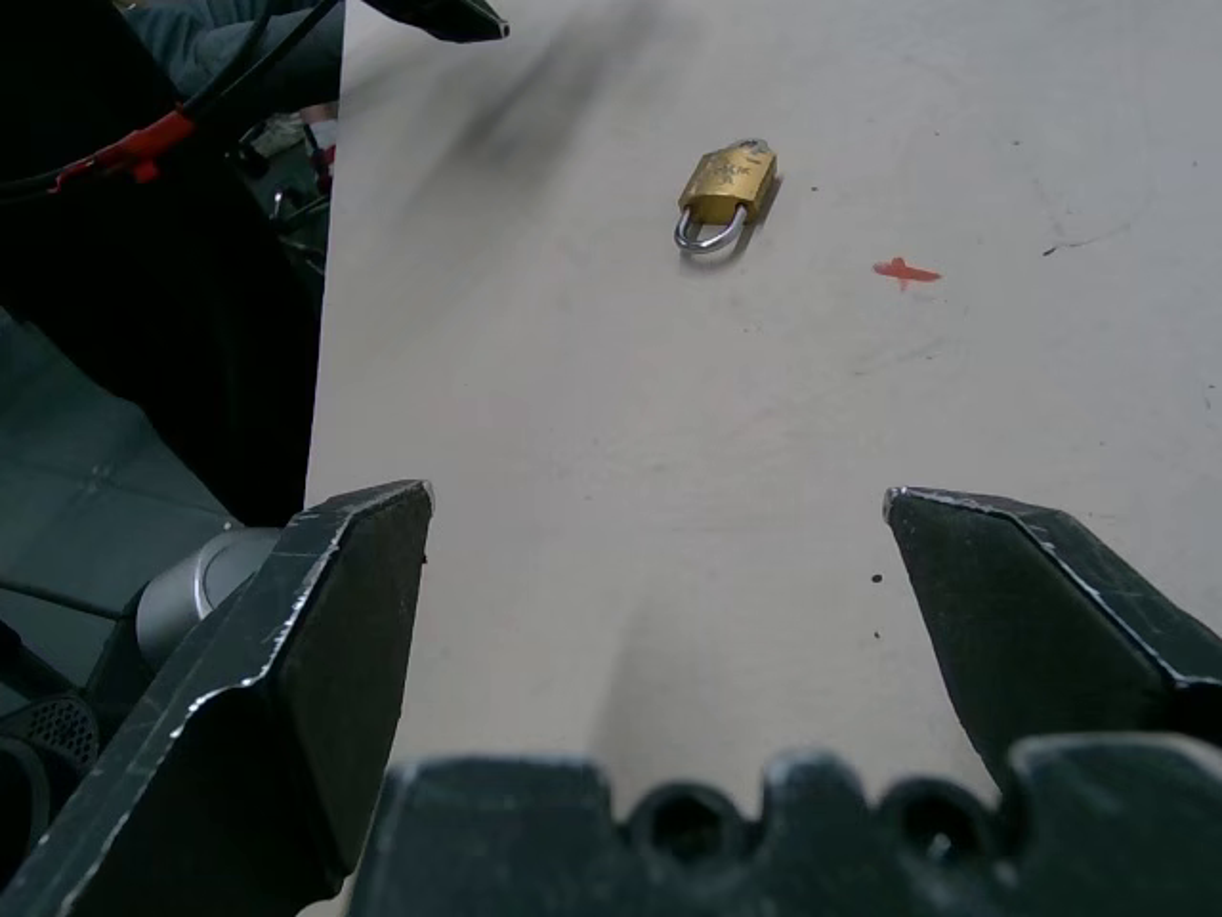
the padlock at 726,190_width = 2.4 centimetres
